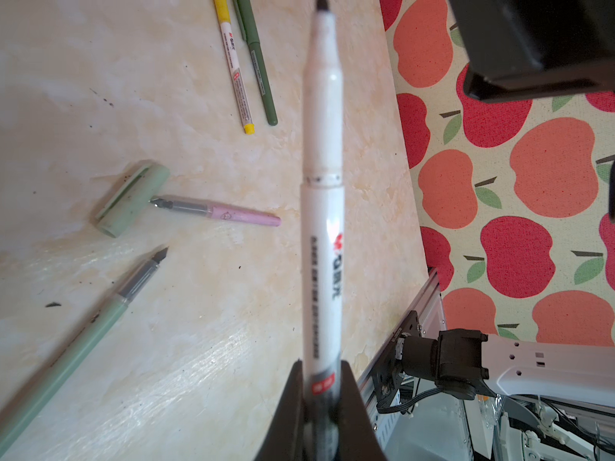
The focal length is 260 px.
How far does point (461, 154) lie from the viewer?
604 millimetres

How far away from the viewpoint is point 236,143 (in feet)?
0.85

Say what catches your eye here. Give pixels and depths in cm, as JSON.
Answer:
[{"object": "dark green pen", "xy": [260, 67], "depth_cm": 27.9}, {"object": "pink pen", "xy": [227, 210], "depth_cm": 23.3}, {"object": "yellow-ended white pen", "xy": [235, 67], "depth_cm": 25.5}, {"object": "pale green cap", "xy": [133, 198], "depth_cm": 18.0}, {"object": "pale green pen", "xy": [71, 350], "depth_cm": 15.6}]

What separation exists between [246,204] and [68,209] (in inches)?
5.12

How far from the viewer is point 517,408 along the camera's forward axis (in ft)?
3.61

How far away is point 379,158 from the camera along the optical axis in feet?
1.64

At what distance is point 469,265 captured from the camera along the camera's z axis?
648 mm

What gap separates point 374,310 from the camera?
0.43 m

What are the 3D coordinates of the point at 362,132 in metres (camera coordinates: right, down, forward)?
(0.100, -0.165, 0.458)

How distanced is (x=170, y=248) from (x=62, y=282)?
6.2 centimetres

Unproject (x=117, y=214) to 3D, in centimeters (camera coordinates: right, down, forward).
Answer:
(-12.3, -1.0, 17.4)

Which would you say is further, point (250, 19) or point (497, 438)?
point (497, 438)

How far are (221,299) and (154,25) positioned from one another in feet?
0.72

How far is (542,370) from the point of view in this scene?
1.014ft

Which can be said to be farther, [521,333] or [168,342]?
[521,333]

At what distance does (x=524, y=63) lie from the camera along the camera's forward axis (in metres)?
0.07

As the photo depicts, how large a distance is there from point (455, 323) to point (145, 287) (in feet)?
2.50

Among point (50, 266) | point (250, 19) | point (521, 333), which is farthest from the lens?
point (521, 333)
